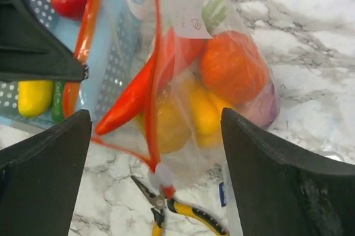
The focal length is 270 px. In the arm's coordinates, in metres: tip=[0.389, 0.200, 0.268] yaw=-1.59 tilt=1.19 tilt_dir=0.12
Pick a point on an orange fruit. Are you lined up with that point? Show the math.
Orange fruit: pixel (232, 65)
Spot straight below the gripper: (209, 136)
Error right in the image ≈ 0.035 m
Error up in the image ≈ 0.066 m
Image right, in the arm's axes = (cos(yaw), sin(yaw)) = (cos(-1.59), sin(-1.59)) = (-0.019, -1.000)
Image up, in the arm's axes = (-sin(yaw), cos(yaw)) = (1.000, -0.019)
Move = error right × image right + error up × image up = 0.035 × (-0.019, -1.000) + 0.066 × (1.000, -0.019) = (0.065, -0.036) m
Goal = tip + move = (0.389, 0.200) + (0.065, -0.036) = (0.454, 0.164) m
Length of the move = √(0.065² + (-0.036)²) = 0.074 m
Lined up (within 0.02 m)? 0.074 ≥ 0.02, so no
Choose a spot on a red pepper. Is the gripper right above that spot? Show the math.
Red pepper: pixel (134, 99)
Spot straight below the gripper: (209, 136)
Error right in the image ≈ -0.049 m
Error up in the image ≈ 0.029 m
Image right, in the arm's axes = (cos(yaw), sin(yaw)) = (cos(-1.59), sin(-1.59)) = (-0.019, -1.000)
Image up, in the arm's axes = (-sin(yaw), cos(yaw)) = (1.000, -0.019)
Move = error right × image right + error up × image up = -0.049 × (-0.019, -1.000) + 0.029 × (1.000, -0.019) = (0.030, 0.048) m
Goal = tip + move = (0.389, 0.200) + (0.030, 0.048) = (0.419, 0.248) m
Length of the move = √(0.030² + 0.048²) = 0.057 m
Lined up (within 0.02 m)? 0.057 ≥ 0.02, so no
